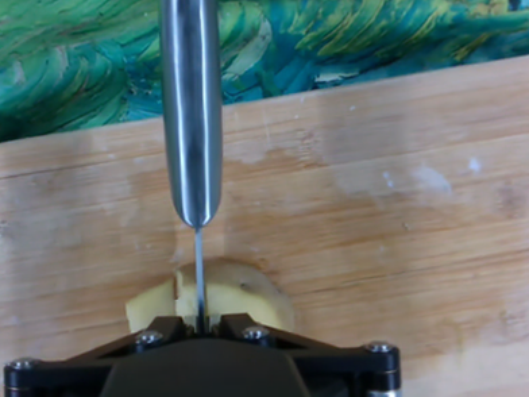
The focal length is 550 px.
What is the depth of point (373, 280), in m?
0.277
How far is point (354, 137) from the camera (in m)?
0.280
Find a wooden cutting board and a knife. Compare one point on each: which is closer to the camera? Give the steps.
Wooden cutting board: at (446, 222), depth ≈ 27.8 cm
Knife: at (192, 73), depth ≈ 13.4 cm
Compare the depths: 13.4 < 27.8
Answer: knife
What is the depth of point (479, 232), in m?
0.278
